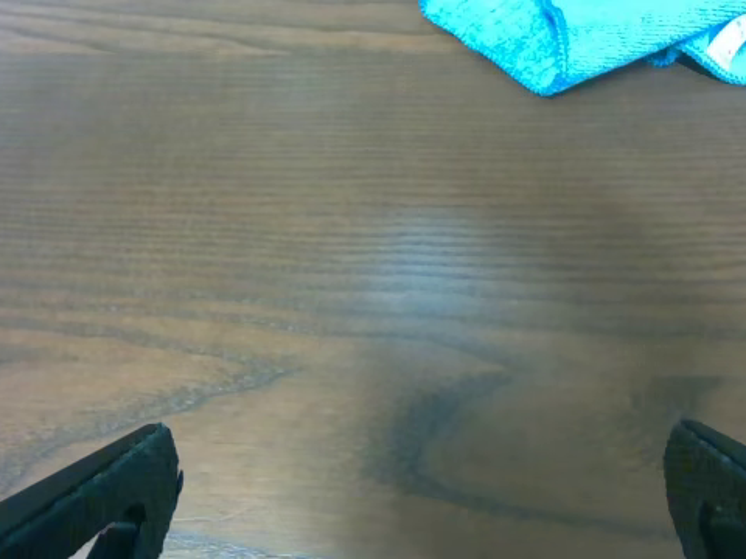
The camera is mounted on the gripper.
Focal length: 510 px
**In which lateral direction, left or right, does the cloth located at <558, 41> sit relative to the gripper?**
right

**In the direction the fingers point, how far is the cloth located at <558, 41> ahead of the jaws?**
211 mm in the pointing direction.

